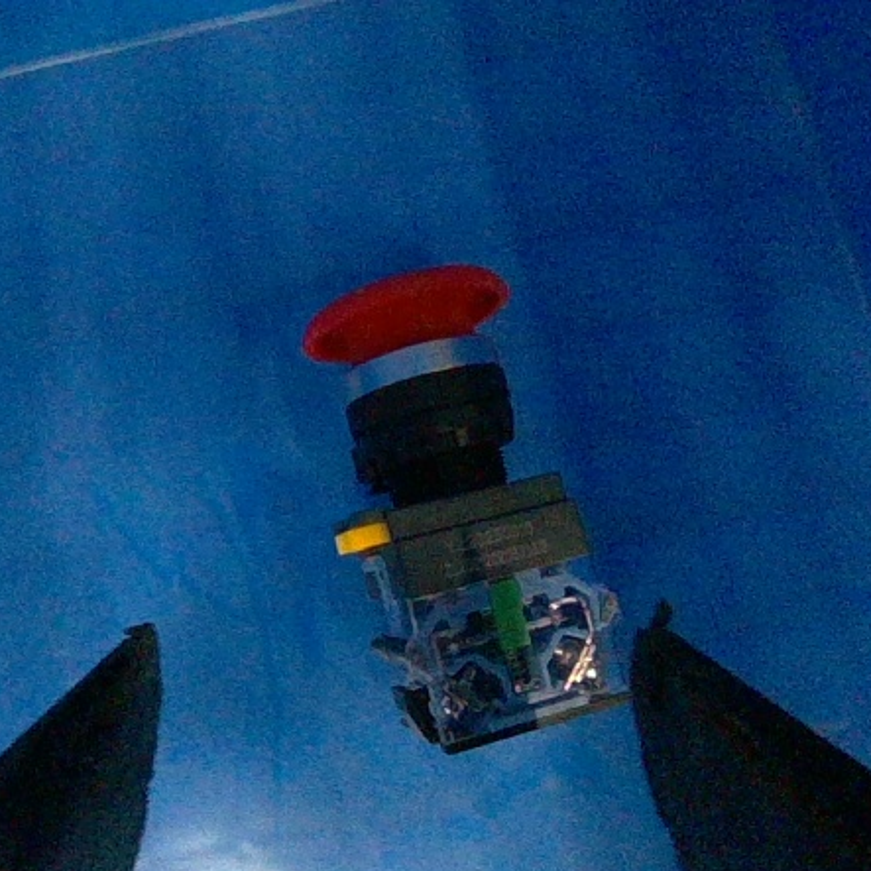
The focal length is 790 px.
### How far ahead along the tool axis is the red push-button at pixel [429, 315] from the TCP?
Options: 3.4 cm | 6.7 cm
6.7 cm

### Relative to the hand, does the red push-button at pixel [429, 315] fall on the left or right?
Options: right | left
right

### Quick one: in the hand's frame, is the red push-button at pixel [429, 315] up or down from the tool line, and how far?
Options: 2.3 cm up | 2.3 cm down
2.3 cm up

